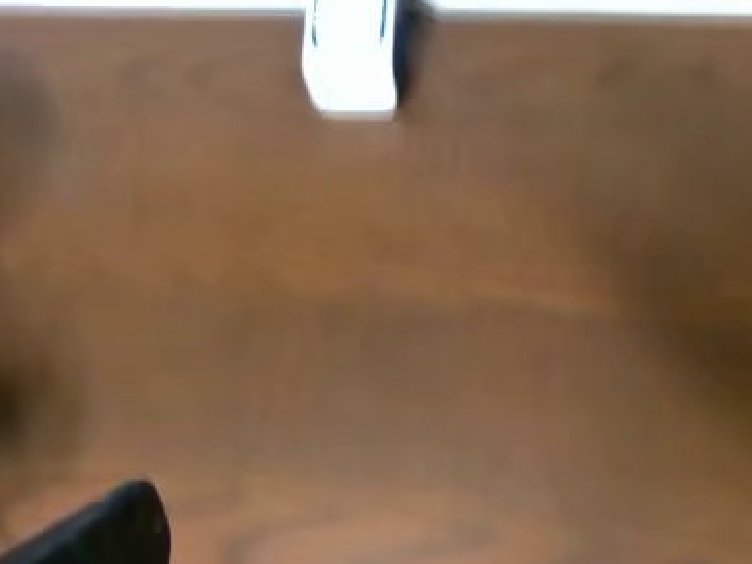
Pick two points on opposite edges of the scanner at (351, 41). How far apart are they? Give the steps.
Real size: about 9.5 cm
Endpoints: (303, 41), (400, 41)
Size in the image = 400 - 303 = 97 px
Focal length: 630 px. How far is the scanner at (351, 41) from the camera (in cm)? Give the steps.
Distance from the camera = focal length * real size / size in the image = 630 * 9.5 / 97 = 61.7 cm
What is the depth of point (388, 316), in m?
0.54
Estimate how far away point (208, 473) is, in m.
0.49
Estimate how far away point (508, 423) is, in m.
0.49
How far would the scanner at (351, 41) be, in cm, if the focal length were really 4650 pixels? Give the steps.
Distance from the camera = focal length * real size / size in the image = 4650 * 9.5 / 97 = 455.4 cm
